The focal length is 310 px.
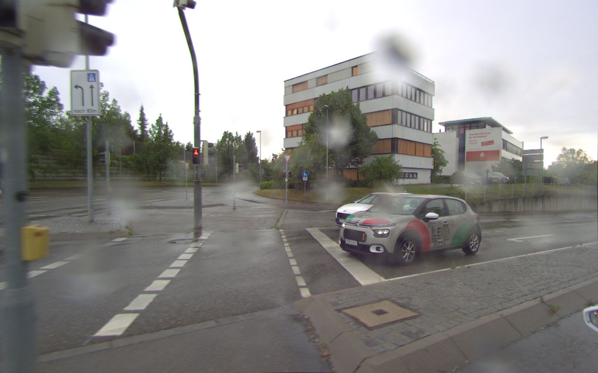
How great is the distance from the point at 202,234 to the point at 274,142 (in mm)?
17727

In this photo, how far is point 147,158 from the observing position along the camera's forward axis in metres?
52.1

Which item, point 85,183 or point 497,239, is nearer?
point 497,239

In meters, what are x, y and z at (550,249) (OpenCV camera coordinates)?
(6.06, 1.43, 7.46)

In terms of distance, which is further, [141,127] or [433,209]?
[141,127]

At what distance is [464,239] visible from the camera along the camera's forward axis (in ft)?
25.0

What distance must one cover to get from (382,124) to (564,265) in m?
31.0

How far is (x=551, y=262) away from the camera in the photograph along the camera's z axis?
604 centimetres

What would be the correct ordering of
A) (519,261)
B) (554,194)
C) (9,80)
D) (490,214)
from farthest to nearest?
(554,194) → (490,214) → (519,261) → (9,80)

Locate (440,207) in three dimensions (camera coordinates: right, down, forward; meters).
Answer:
(3.28, 0.43, 7.23)

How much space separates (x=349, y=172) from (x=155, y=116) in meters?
36.1

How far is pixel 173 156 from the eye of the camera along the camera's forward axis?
63.8m

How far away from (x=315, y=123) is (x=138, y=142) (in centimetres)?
3947

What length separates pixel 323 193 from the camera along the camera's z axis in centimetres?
2811

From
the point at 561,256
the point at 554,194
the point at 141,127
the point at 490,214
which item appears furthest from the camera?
the point at 141,127

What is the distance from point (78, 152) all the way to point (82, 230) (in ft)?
123

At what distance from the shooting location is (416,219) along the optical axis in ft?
21.9

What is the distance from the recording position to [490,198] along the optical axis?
27.2m

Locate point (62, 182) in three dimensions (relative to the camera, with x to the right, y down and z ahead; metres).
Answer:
(-27.41, -0.65, 35.13)

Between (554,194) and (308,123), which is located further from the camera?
(554,194)

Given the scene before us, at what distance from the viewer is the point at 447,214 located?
7351 millimetres

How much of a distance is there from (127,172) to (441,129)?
59.6 meters

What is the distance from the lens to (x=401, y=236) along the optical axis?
645cm
